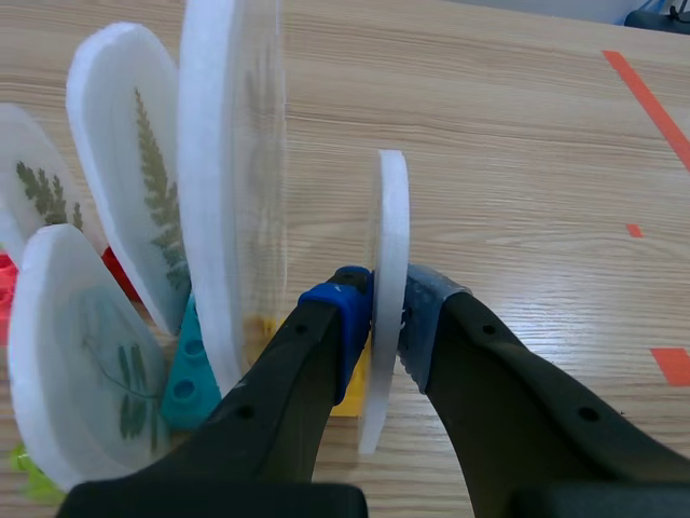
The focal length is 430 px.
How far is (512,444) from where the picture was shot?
0.09 meters

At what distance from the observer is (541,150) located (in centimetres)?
29.0

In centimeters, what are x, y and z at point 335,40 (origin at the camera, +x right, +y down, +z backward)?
(-1.0, -18.3, -33.9)

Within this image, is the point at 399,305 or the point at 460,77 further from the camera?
the point at 460,77

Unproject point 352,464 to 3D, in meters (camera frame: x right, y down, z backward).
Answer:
(0.001, 0.073, -0.157)

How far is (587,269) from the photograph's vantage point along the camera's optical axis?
0.759 ft

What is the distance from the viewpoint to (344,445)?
0.16m

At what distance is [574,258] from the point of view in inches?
9.25

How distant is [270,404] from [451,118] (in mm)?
268

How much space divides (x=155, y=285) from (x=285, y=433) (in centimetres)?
9.7

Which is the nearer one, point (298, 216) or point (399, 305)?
point (399, 305)

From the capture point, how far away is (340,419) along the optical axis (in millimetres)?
166

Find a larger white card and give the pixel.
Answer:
(232, 183)

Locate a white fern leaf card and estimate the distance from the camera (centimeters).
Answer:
(390, 216), 9.5 centimeters

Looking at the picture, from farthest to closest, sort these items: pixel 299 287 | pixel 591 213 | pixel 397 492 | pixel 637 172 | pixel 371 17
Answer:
pixel 371 17 > pixel 637 172 > pixel 591 213 > pixel 299 287 > pixel 397 492

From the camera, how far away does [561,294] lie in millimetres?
219

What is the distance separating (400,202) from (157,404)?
11.8cm

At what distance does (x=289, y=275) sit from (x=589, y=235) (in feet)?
0.58

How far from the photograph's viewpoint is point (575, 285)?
0.22 meters
